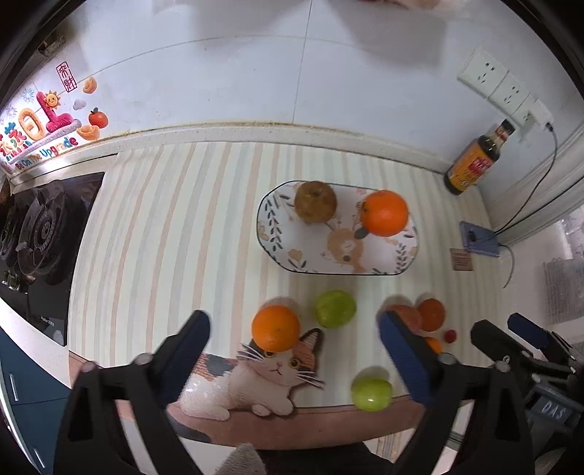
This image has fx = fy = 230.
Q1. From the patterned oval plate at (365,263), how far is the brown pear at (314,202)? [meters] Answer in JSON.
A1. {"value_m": 0.127}

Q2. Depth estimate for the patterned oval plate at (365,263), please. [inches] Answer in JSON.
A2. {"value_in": 13.5}

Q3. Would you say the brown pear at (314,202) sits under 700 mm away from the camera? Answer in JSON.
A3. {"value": true}

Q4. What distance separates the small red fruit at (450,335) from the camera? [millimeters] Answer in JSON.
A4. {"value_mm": 310}

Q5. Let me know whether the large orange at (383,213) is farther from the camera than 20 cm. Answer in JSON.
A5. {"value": true}

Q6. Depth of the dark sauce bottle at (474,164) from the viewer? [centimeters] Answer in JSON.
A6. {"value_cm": 34.1}

